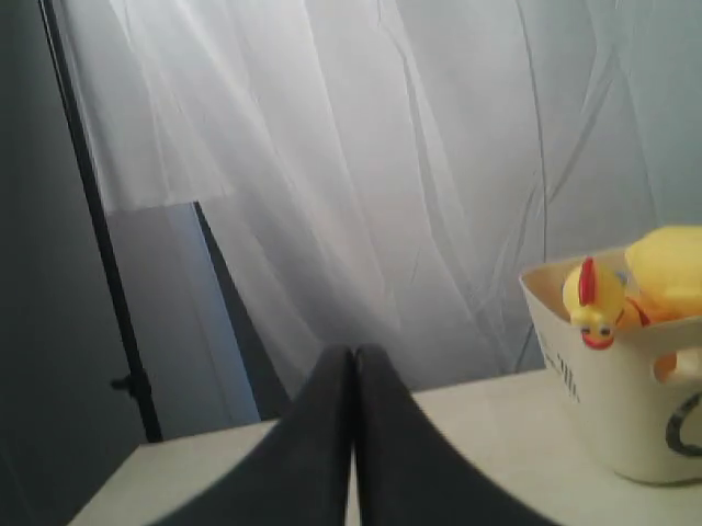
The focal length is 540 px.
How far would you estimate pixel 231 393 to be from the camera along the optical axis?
1.103 meters

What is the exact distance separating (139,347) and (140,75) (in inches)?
17.14

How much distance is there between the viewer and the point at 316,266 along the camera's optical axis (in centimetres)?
90.1

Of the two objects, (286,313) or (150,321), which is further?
(150,321)

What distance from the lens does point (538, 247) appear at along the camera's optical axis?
81.2 centimetres

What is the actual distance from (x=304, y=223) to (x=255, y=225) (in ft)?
0.320

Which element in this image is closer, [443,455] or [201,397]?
[443,455]

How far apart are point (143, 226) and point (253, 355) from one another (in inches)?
12.92

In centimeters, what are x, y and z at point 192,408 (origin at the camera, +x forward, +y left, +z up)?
(113.3, 32.8, -35.5)

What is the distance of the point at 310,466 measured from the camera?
7.1 centimetres

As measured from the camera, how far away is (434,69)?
777 millimetres

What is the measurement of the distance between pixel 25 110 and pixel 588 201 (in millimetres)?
978

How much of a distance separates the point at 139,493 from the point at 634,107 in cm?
80.9

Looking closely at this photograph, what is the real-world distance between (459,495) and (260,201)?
0.857 metres

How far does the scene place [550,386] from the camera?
2.128 ft

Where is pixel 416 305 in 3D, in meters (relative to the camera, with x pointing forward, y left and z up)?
(0.869, -0.107, -0.108)

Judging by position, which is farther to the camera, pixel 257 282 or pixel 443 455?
pixel 257 282

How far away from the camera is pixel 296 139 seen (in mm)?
843

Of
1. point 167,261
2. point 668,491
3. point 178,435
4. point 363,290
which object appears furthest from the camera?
point 178,435

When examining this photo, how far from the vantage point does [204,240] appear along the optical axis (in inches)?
40.08

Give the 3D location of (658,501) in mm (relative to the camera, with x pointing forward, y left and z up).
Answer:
(428, -243, -207)

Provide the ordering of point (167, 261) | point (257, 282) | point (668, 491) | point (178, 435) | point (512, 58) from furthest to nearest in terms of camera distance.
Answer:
point (178, 435) → point (167, 261) → point (257, 282) → point (512, 58) → point (668, 491)

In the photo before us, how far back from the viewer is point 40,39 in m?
0.961
